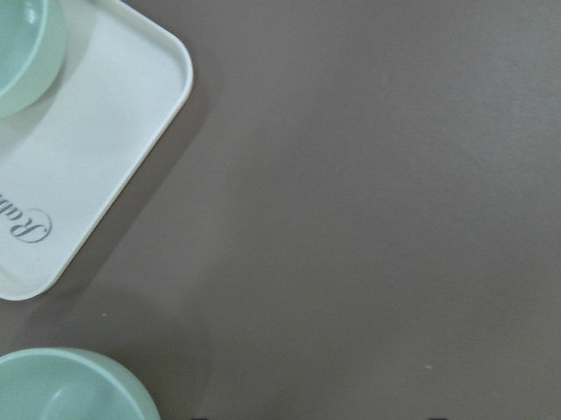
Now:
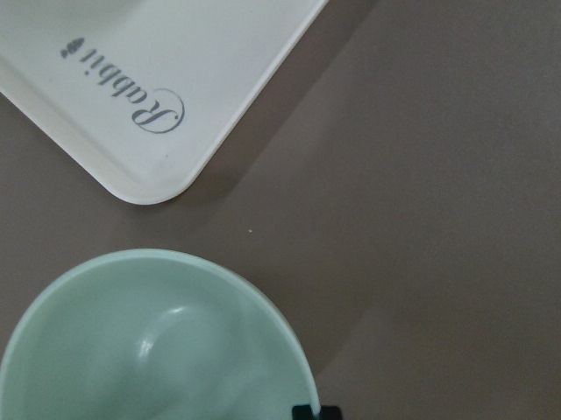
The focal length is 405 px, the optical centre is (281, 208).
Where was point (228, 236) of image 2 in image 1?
[86, 320]
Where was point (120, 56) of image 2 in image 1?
[2, 184]
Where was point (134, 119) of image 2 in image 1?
[12, 232]
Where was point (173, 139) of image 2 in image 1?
[43, 247]
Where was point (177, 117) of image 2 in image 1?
[46, 230]
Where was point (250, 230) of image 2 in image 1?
[103, 314]
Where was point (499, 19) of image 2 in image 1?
[266, 158]
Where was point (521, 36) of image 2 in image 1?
[281, 169]
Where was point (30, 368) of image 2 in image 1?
out of view
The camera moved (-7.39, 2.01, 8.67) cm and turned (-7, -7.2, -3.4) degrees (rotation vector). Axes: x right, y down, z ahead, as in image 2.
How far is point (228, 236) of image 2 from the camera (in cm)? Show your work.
In image 1: (86, 320)
Lens distortion: small
Corrected for the turn = (86, 320) rotated by (7, 7.2, 3.4) degrees = (145, 255)
Disparity in x = 145 - 228 = -83 px
Pixels from centre = 145 - 281 = -136 px
Depth = (focal length × move right - pixels from centre × move ahead) / disparity = (405 × (-7.39) - (-136) × 8.67) / (-83) = (-2992.95 - (-1179.12)) / (-83) = -1813.83 / (-83) = 21.9 cm
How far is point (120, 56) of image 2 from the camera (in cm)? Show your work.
In image 1: (2, 184)
Lens distortion: small
Corrected for the turn = (2, 184) rotated by (7, 7.2, 3.4) degrees = (71, 123)
Disparity in y = 123 - 56 = 67 px
Pixels from centre = 123 - 208 = -85 px
Depth = (focal length × move down - pixels from centre × move ahead) / disparity = (405 × 2.01 - (-85) × 8.67) / 67 = (814.05 - (-736.95)) / 67 = 1551 / 67 = 23.1 cm
